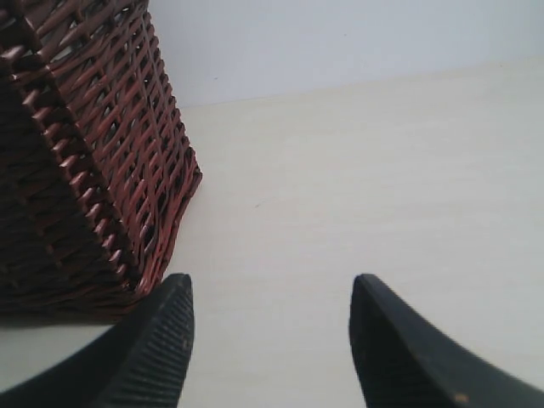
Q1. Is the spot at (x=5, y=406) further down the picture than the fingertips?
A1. yes

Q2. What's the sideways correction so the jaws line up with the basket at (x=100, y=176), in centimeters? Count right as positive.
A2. -12.0

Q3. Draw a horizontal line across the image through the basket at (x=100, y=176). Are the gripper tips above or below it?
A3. below

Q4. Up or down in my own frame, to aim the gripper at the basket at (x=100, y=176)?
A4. down

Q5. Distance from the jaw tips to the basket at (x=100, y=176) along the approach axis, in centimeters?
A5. 18.4

